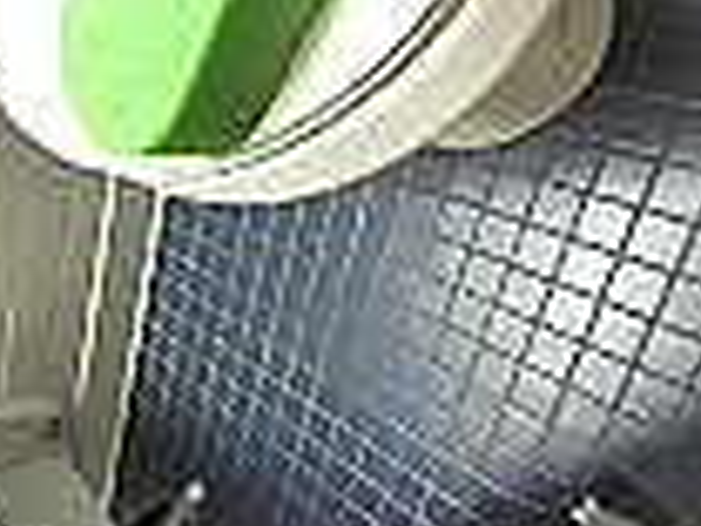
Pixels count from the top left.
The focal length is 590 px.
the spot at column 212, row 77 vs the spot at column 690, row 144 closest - The spot at column 212, row 77.
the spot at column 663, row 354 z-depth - 61.8 centimeters.
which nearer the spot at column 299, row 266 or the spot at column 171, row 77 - The spot at column 171, row 77.
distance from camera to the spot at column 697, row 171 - 59.0 centimeters.
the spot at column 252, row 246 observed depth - 90.9 centimeters.
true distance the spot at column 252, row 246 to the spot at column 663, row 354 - 55.8 centimeters.
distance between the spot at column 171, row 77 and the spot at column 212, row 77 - 1.8 centimeters.
